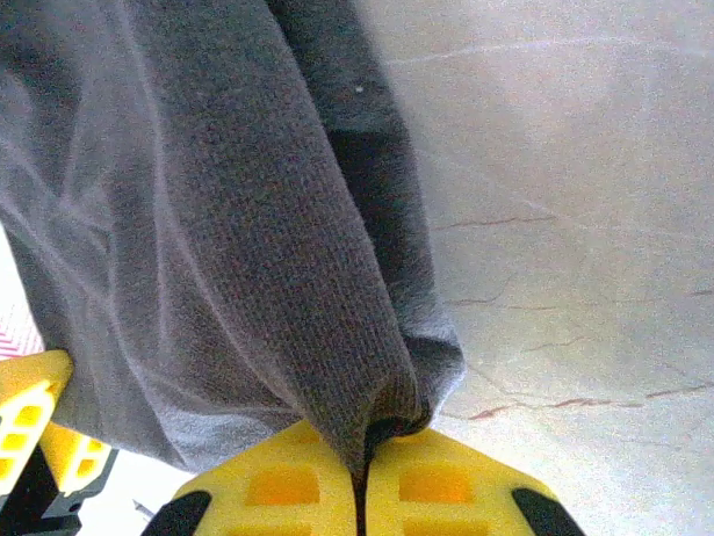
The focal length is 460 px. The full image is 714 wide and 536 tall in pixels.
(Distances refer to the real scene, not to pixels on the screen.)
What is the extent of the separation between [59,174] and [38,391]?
0.361ft

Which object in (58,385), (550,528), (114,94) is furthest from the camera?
(58,385)

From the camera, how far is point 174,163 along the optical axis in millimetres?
81

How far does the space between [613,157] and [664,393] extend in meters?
0.043

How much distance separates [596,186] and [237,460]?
0.069 meters

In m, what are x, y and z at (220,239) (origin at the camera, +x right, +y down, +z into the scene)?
(-0.024, -0.005, 0.080)

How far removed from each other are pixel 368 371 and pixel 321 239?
0.024 metres

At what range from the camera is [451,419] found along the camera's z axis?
4.56 inches

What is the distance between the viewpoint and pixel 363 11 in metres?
0.076

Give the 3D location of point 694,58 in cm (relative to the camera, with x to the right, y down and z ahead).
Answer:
(4.0, -2.5, 5.4)

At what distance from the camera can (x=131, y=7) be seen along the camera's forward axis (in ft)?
0.270

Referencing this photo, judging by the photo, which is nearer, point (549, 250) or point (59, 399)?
point (549, 250)

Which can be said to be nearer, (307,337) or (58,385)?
(307,337)

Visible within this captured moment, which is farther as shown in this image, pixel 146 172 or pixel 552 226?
pixel 146 172

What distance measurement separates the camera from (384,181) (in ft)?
0.288

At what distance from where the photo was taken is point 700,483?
8.3 cm

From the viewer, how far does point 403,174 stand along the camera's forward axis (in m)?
0.086

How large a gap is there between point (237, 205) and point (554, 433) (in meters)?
0.080

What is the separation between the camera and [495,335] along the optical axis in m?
0.094

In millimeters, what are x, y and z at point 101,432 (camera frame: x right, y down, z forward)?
(-112, 72, 197)

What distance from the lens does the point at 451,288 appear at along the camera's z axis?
0.094m

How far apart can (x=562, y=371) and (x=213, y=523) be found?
0.067 meters

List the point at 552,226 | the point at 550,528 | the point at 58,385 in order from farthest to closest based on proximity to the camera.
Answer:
the point at 58,385
the point at 552,226
the point at 550,528
